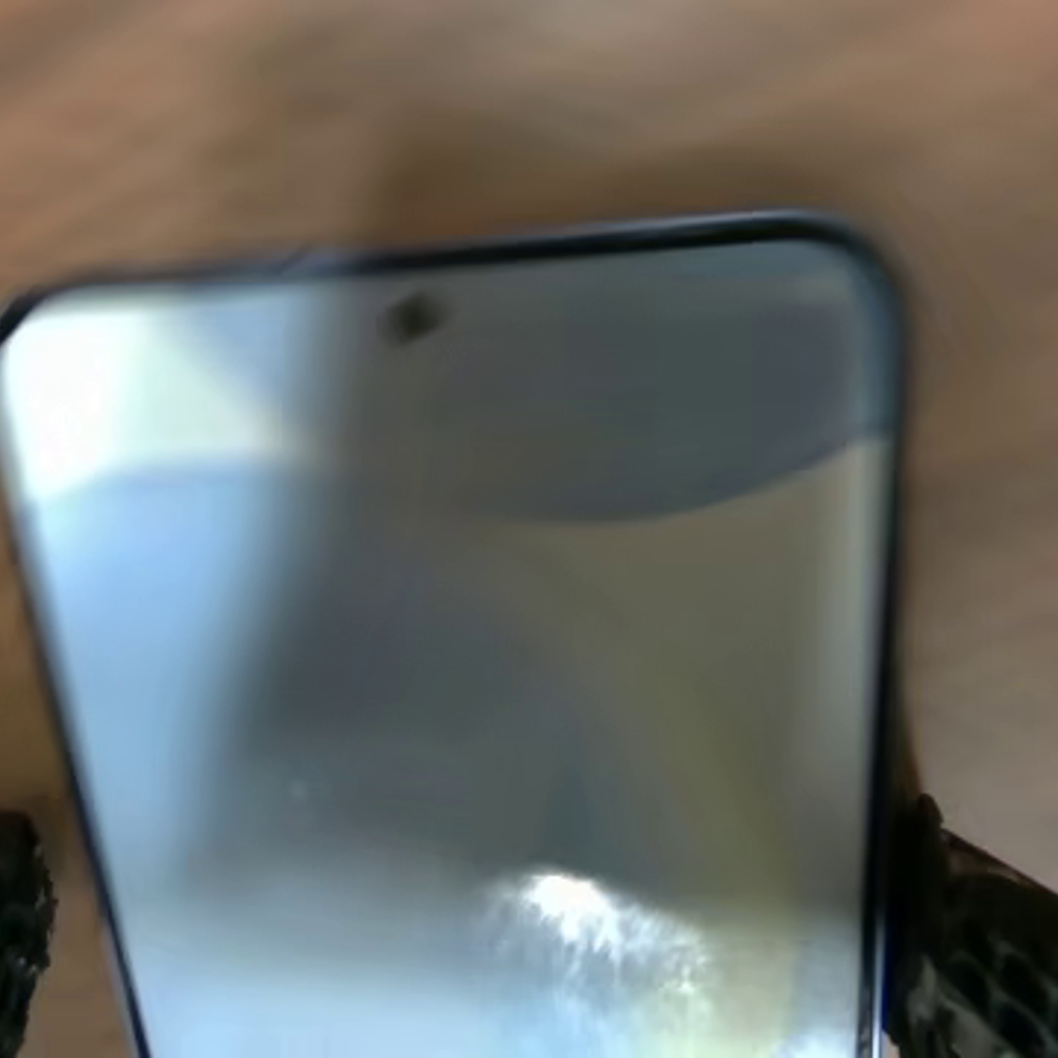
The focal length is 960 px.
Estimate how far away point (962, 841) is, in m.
0.089
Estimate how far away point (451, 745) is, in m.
0.092
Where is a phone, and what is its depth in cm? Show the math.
Location: (454, 498)
Edge pixels: (39, 634), (889, 634)
Size in pixels = 889 - 39 = 850 px
Physical size ≈ 8.2 cm
Depth = focal length × physical size / size in pixels = 960 × 8.2 / 850 = 9.3 cm
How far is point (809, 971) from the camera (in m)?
0.096
